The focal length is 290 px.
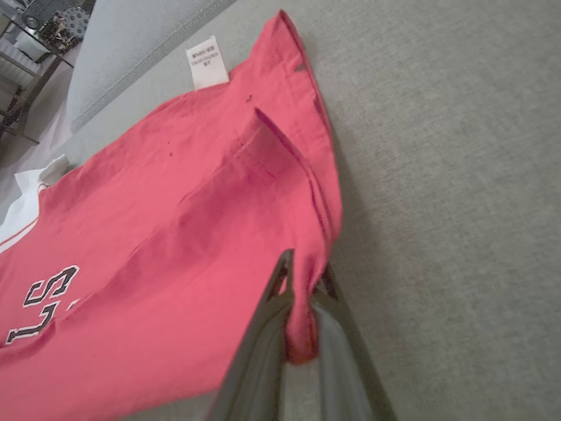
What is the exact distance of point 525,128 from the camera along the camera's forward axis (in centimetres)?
11.9

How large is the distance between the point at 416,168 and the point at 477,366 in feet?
0.289

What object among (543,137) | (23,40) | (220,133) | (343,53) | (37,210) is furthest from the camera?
(23,40)

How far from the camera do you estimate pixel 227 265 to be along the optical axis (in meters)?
0.157

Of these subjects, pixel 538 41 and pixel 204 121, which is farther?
pixel 204 121

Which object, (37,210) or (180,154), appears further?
(37,210)

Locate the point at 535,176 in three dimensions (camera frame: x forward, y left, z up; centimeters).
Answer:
(11.0, -10.4, 1.4)

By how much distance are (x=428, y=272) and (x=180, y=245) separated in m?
0.131

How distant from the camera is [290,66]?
0.686 ft

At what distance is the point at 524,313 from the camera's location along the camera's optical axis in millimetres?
97

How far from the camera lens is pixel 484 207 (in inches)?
4.55

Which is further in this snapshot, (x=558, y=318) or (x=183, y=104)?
(x=183, y=104)

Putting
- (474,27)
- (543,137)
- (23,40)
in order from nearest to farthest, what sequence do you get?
(543,137)
(474,27)
(23,40)

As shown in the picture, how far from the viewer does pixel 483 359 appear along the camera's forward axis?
0.098m

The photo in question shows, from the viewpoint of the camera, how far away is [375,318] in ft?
0.395

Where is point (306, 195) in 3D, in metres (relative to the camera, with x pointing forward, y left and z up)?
(0.142, -0.013, 0.007)

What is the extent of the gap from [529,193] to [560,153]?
21 mm

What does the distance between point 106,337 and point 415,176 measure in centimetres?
19.9

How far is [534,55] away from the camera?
13.0 centimetres

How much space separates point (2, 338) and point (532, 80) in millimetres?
419

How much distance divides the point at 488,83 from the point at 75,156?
432 mm

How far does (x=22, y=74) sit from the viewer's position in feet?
8.870

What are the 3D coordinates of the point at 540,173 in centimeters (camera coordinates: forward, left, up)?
(11.0, -10.6, 1.5)
